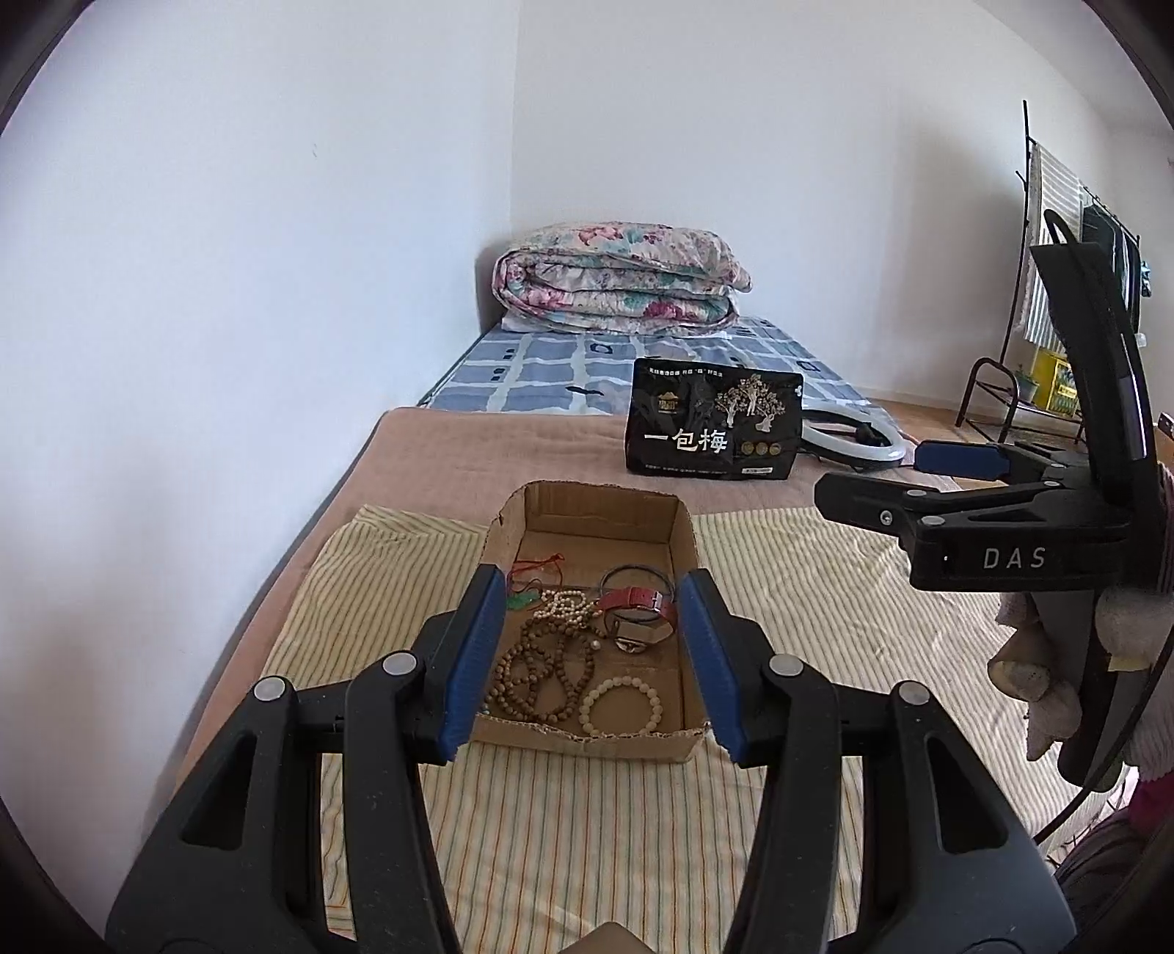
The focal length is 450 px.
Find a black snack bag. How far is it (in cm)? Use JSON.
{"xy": [719, 422], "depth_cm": 57.4}
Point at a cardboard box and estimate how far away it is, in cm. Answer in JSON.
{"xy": [601, 528], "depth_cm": 47.1}
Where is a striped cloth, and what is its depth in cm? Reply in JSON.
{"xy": [548, 846], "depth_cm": 21.0}
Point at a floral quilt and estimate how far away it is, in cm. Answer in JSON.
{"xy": [601, 276], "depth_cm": 120.6}
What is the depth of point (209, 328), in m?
0.288
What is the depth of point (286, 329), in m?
0.412
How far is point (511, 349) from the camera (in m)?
1.145
